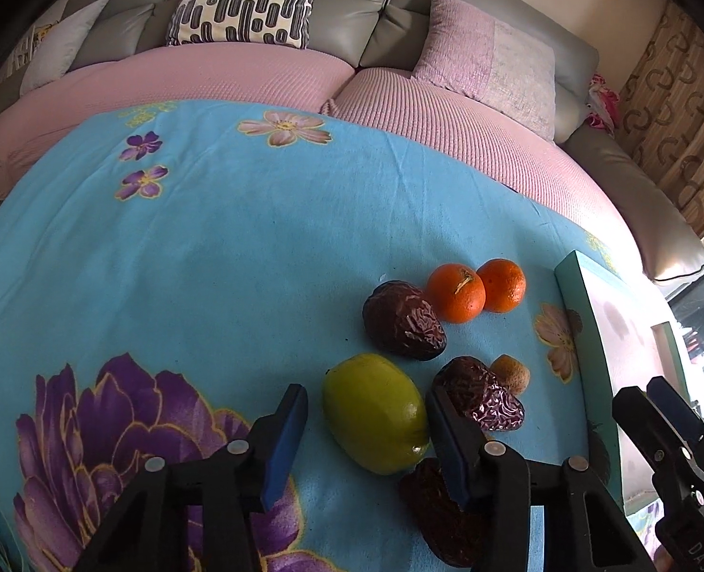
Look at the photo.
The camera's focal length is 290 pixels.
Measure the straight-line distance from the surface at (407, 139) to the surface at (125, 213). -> 274 millimeters
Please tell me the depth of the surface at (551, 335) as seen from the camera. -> 187 millimeters
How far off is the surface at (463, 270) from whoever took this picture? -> 159 millimeters
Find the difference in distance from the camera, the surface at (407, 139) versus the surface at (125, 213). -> 142 millimeters
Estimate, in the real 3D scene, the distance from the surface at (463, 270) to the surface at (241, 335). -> 123 millimeters
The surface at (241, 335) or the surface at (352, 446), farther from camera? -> The surface at (241, 335)
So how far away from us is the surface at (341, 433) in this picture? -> 100 millimeters
